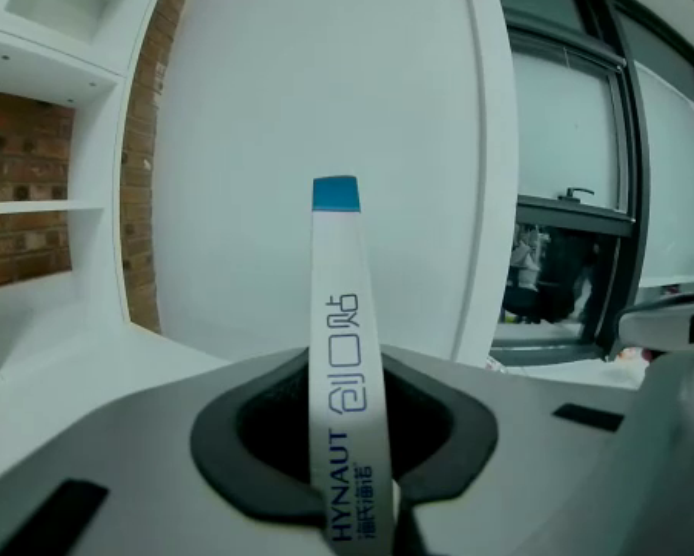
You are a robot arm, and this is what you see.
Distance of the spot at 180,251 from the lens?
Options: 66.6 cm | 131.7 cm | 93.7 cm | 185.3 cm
66.6 cm
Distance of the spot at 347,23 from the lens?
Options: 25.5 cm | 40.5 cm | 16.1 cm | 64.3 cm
40.5 cm
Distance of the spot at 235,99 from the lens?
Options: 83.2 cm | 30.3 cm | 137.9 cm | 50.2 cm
50.2 cm
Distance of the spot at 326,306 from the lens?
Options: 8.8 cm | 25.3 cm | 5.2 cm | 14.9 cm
8.8 cm
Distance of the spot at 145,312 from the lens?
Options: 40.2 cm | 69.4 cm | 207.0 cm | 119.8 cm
69.4 cm
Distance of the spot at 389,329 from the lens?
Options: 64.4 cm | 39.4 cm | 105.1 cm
64.4 cm
